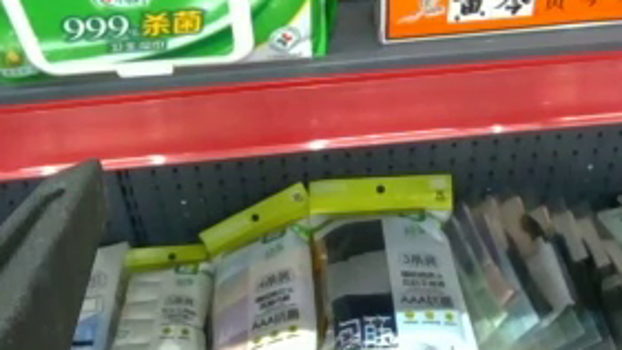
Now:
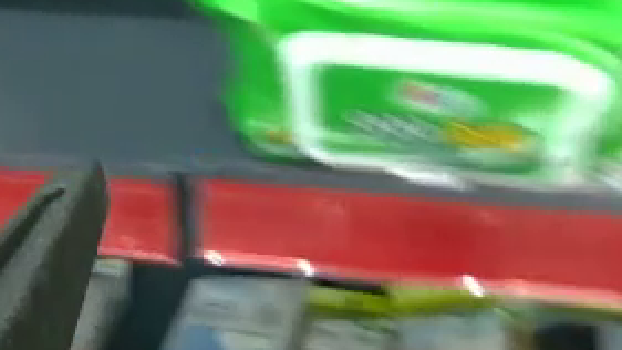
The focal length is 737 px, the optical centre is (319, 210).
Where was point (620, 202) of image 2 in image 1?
[302, 65]
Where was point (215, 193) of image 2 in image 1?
out of view
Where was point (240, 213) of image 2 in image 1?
out of view
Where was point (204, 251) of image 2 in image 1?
out of view
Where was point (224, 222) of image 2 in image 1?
out of view
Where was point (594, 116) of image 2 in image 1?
out of view
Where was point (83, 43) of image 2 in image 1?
out of view
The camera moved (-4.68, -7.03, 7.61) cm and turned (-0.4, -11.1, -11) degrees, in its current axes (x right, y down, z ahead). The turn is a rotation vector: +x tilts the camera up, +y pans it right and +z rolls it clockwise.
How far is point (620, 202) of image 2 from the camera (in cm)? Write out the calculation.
In image 1: (302, 65)
Lens distortion: small
Corrected for the turn = (302, 65) rotated by (0.4, 11.1, 11) degrees = (475, 70)
Parallax in x = 475 - 620 = -145 px
Pixels from centre = 475 - 319 = 156 px
Depth = (focal length * move right - pixels from centre * move ahead) / parallax = (737 * (-4.68) - 156 * 7.61) / (-145) = (-3449.16 - 1187.16) / (-145) = -4636.32 / (-145) = 32.0 cm
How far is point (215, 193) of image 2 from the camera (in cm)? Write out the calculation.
In image 1: out of view, so can't triangulate
Estimated depth ~ 34.3 cm
